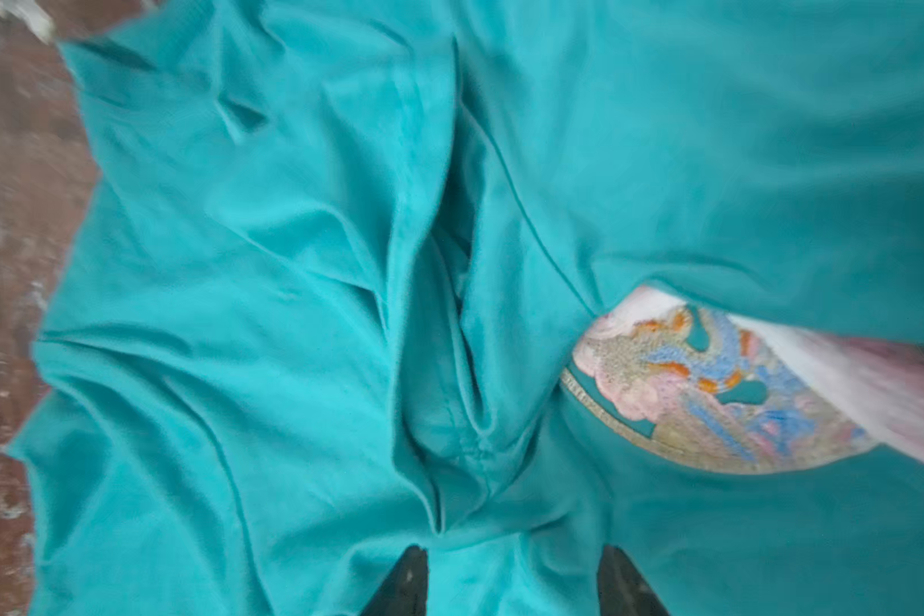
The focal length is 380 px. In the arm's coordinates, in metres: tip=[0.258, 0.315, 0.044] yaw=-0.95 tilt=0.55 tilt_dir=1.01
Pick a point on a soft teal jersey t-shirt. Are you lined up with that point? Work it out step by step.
Soft teal jersey t-shirt: pixel (399, 183)
Going straight down, the gripper lands at: (527, 513)
Gap right in the picture ≈ -0.031 m
Gap up in the picture ≈ 0.091 m
Picture right, in the arm's axes = (cos(yaw), sin(yaw)) = (cos(-0.95), sin(-0.95)) = (0.582, -0.813)
Picture up, in the arm's axes = (-sin(yaw), cos(yaw)) = (0.813, 0.582)
Move = gap right · picture right + gap up · picture up = -0.031 · (0.582, -0.813) + 0.091 · (0.813, 0.582) = (0.056, 0.078) m
New position = tip + move = (0.258, 0.315) + (0.056, 0.078) = (0.314, 0.393) m
Distance to move = √(0.056² + 0.078²) = 0.096 m
Lined up (within 0.02 m)? 0.096 ≥ 0.02, so no
